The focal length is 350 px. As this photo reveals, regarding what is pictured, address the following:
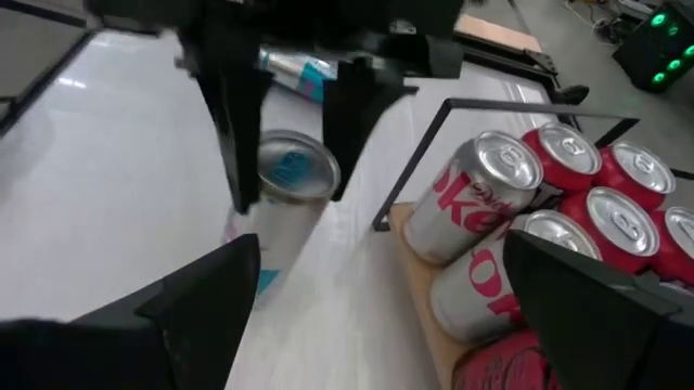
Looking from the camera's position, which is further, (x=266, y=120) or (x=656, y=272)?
(x=266, y=120)

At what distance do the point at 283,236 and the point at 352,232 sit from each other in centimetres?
19.3

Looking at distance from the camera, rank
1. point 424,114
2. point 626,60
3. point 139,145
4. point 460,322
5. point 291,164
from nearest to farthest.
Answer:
point 291,164
point 460,322
point 139,145
point 424,114
point 626,60

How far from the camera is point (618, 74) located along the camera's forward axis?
2721 millimetres

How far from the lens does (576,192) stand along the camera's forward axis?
0.268 m

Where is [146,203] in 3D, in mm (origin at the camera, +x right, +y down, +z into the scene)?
(-193, 8, 340)

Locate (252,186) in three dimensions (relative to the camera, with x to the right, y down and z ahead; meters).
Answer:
(-0.046, -0.004, 0.173)

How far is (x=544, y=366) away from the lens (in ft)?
0.625

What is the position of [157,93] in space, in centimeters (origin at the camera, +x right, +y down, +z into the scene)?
(-22.6, -12.3, 42.1)

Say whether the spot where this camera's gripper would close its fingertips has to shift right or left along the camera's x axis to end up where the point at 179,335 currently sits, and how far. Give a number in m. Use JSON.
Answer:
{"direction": "left", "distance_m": 0.040}

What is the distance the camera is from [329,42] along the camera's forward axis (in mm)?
163

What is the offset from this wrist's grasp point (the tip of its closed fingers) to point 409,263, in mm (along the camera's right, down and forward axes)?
(49, 45, 215)

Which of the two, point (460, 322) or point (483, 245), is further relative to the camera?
point (460, 322)

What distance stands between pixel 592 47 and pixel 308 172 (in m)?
3.641

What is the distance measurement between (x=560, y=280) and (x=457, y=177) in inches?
7.07

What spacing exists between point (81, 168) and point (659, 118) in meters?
3.325

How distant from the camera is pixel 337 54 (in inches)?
6.86

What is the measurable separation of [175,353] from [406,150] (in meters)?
0.439

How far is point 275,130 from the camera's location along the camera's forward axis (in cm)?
20.2

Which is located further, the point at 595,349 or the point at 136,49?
the point at 136,49

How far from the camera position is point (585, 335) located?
2.97 inches

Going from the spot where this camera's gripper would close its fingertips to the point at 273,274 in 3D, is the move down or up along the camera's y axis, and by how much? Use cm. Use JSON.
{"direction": "down", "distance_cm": 3.1}

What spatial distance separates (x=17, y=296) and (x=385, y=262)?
31.3 centimetres

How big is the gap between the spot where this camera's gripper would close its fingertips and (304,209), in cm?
8.1

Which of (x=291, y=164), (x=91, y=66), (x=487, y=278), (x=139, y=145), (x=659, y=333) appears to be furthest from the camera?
(x=91, y=66)

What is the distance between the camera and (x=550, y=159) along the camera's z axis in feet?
0.875

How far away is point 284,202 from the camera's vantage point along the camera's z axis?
0.582 ft
